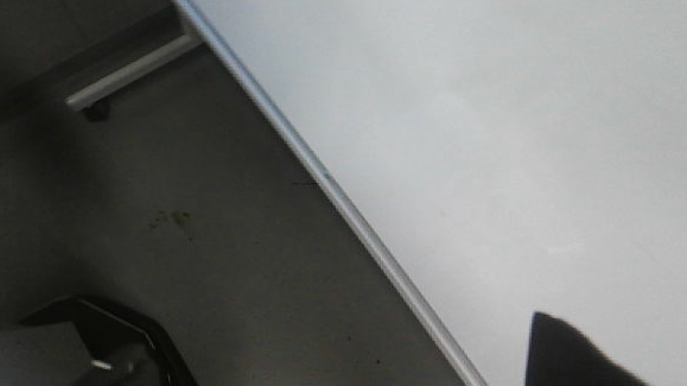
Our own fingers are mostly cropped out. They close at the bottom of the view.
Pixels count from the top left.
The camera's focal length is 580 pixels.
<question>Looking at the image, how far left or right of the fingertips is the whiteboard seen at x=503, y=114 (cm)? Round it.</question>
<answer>Laterally, the whiteboard seen at x=503, y=114 lies away from the gripper tips by 10cm to the right.</answer>
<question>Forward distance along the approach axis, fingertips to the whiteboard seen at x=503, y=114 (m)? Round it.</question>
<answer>The whiteboard seen at x=503, y=114 lies ahead of the gripper tips, along the gripper axis, by 0.26m.</answer>
